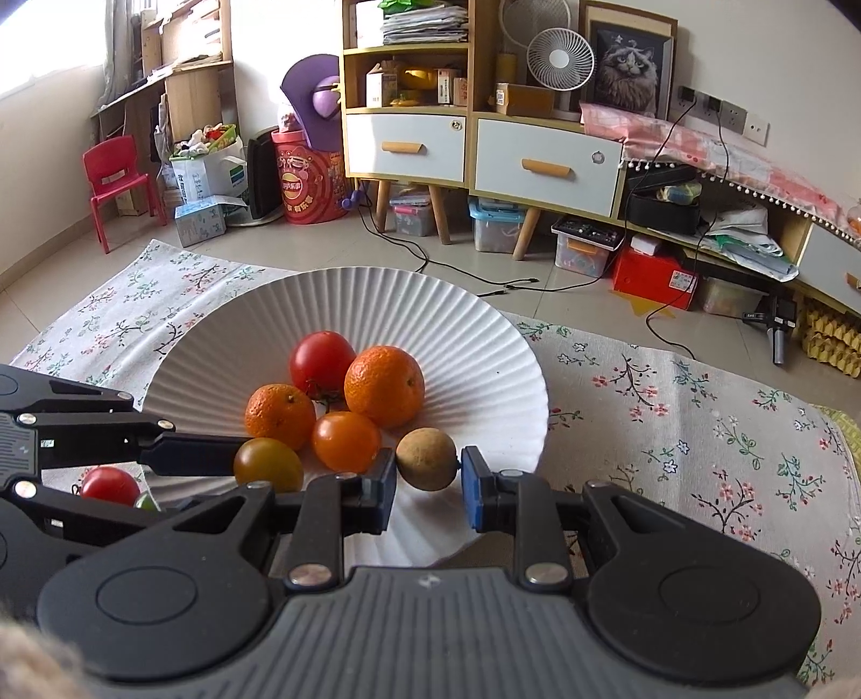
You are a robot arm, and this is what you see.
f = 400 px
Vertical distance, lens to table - 0.171 m
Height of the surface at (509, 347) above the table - 0.031 m
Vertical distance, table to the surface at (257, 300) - 0.038 m
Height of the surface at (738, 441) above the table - 0.000 m
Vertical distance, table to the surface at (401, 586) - 0.111 m
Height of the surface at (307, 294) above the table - 0.033 m
